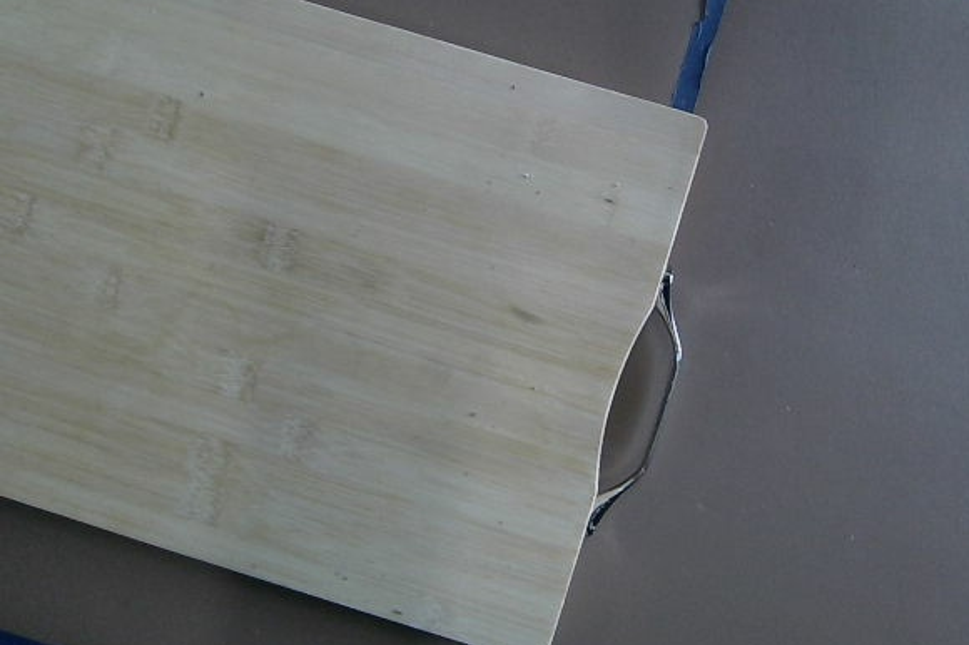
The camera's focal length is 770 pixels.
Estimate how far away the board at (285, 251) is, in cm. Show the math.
Actual span ≈ 24.2 cm
Opposite edges: (196, 557), (355, 17)
Span in the image = √((355 − 196)² + (557 − 17)²) = 563 px
Depth = focal length × actual span / span in the image = 770 × 24.2 / 563 = 33.1 cm
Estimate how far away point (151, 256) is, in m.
0.33
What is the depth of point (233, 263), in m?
0.33
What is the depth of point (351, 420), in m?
0.33
